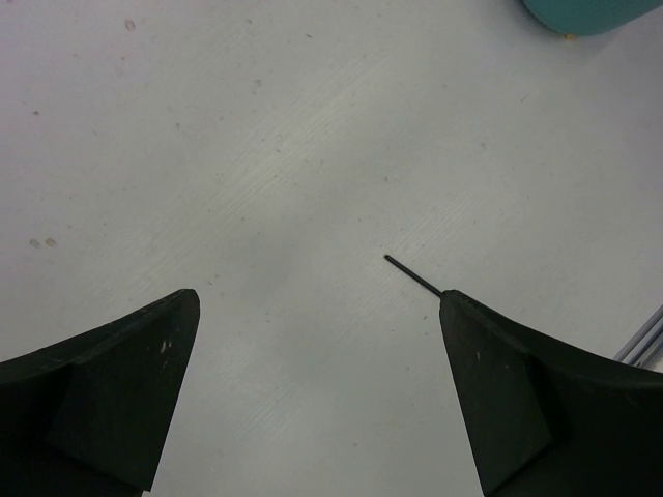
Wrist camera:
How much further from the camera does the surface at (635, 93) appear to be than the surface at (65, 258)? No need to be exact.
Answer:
9 centimetres
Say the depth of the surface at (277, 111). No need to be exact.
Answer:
34 centimetres
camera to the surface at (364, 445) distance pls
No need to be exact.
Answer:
37 centimetres
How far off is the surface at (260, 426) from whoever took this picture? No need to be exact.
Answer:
35 centimetres
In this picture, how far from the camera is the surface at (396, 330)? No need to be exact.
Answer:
37 centimetres
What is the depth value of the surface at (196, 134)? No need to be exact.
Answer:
33 centimetres
